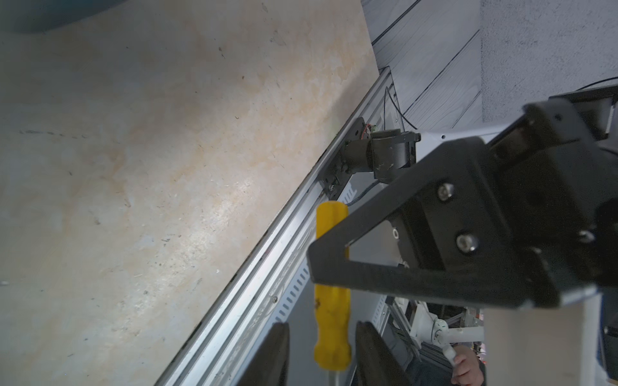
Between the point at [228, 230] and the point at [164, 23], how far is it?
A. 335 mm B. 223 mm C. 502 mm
B.
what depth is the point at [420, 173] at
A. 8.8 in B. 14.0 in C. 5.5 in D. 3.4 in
D.
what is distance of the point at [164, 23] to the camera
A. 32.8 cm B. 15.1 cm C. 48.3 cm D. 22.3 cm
D.
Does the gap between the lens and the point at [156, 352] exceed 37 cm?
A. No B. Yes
A.
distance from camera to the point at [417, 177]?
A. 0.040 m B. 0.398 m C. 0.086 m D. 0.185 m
C.
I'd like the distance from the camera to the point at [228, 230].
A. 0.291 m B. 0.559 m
A.
